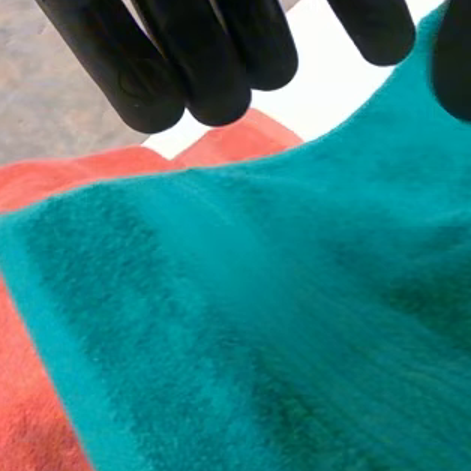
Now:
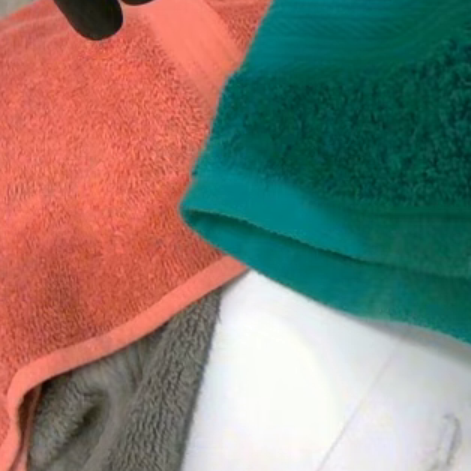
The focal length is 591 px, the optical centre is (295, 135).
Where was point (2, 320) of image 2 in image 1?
out of view
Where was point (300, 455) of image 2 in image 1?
out of view
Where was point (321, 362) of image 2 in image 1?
out of view
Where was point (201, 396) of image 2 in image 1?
out of view
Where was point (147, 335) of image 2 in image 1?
out of view
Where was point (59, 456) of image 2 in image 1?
out of view
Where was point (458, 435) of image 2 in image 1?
out of view
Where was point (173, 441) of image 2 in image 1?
out of view
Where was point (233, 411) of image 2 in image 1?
out of view
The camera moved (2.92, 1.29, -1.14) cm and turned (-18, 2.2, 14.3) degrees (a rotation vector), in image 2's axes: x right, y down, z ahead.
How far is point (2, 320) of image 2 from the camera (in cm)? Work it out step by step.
Same point in image 1: out of view, so can't triangulate
Depth ≈ 26.3 cm
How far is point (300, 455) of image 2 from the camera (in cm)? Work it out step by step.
Same point in image 1: out of view, so can't triangulate
Depth ≈ 19.4 cm
